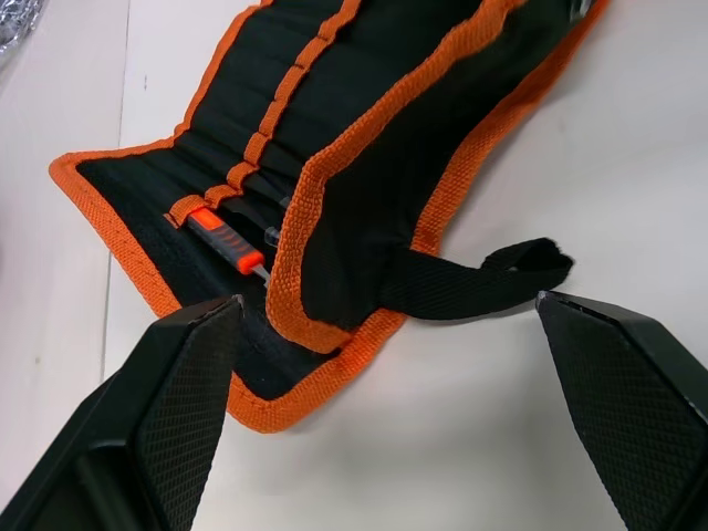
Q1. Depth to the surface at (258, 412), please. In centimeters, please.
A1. 13.4 cm.

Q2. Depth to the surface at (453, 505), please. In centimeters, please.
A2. 11.2 cm.

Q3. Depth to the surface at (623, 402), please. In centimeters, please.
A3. 7.1 cm.

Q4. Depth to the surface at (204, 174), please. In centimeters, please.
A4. 19.7 cm.

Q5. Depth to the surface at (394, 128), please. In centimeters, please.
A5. 12.3 cm.

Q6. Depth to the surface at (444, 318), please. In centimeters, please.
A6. 13.0 cm.

